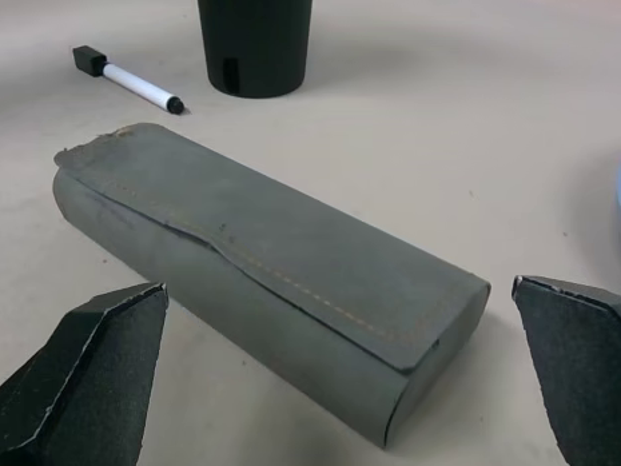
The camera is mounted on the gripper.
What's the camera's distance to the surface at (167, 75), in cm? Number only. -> 32
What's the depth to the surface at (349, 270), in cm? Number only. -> 15
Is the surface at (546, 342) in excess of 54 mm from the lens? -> Yep.
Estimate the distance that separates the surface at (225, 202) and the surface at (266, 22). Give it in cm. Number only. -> 14
